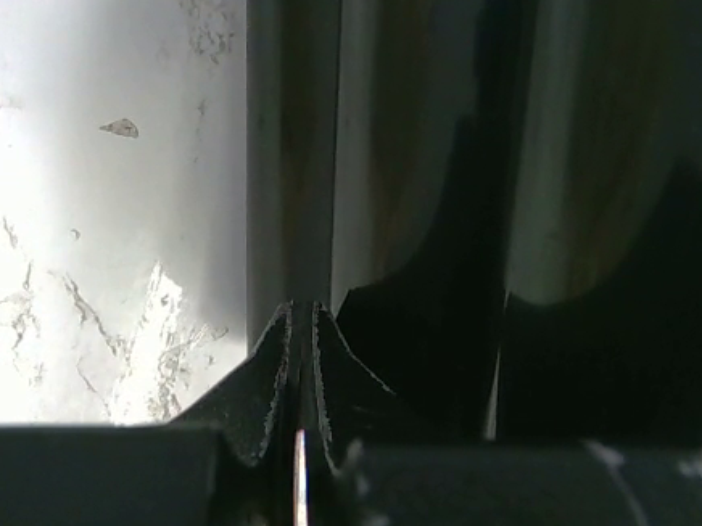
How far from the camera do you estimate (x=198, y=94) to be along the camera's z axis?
0.667ft

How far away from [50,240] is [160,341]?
5.3 cm

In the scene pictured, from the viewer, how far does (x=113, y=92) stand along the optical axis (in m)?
0.19

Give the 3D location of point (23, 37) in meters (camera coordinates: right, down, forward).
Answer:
(-0.095, -0.065, 0.173)

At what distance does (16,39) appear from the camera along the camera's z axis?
17.3 centimetres

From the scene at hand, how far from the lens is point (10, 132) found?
0.589 feet

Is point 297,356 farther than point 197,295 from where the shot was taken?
No

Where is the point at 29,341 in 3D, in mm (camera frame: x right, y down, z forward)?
(-106, 26, 201)

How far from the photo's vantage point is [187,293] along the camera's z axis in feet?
0.73

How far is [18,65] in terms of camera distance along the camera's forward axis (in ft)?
0.57

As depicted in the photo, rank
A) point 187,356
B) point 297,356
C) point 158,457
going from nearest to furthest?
point 158,457
point 297,356
point 187,356

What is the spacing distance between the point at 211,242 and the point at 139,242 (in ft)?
0.08

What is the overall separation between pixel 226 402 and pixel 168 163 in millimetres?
137

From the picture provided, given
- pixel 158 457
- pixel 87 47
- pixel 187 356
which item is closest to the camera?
pixel 158 457

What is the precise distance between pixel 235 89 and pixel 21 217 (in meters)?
0.08

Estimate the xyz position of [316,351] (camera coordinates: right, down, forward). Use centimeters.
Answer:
(-0.6, 1.6, 11.2)

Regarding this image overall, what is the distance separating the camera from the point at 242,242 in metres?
0.23

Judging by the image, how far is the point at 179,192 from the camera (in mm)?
211

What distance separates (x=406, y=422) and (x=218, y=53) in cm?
15.8

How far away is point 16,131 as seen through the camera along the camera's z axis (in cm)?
18.0

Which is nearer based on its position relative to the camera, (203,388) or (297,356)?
(297,356)
